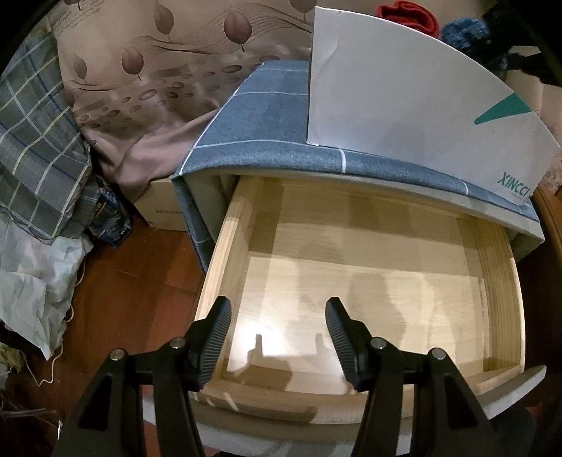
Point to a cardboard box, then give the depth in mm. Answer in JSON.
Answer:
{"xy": [162, 207], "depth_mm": 580}

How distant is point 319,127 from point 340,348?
0.512 feet

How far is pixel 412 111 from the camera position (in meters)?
0.119

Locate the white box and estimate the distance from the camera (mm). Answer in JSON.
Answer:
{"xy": [404, 91], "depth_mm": 108}

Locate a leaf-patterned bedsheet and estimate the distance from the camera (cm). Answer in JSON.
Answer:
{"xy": [146, 81], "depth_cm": 35.9}

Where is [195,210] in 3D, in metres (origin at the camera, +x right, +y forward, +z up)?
(-0.089, 0.220, 0.034)

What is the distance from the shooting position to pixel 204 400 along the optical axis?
0.438 feet

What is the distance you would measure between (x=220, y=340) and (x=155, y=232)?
0.742 meters

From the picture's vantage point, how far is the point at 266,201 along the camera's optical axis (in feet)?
1.044

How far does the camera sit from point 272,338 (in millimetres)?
228

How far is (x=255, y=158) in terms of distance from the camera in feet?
0.504

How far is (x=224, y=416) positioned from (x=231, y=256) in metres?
0.147

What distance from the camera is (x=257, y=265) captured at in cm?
27.1

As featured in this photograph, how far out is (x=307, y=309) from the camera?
24.3cm

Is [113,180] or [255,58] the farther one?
[113,180]

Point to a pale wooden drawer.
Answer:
[498, 281]

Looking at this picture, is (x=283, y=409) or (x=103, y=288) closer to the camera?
(x=283, y=409)

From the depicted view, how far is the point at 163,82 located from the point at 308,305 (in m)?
0.588

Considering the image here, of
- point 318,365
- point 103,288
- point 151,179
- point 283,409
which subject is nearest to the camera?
point 283,409

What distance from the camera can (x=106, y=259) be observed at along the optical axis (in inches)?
25.66

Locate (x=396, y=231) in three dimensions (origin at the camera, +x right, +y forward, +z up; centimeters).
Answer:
(17.8, 28.9, 1.6)
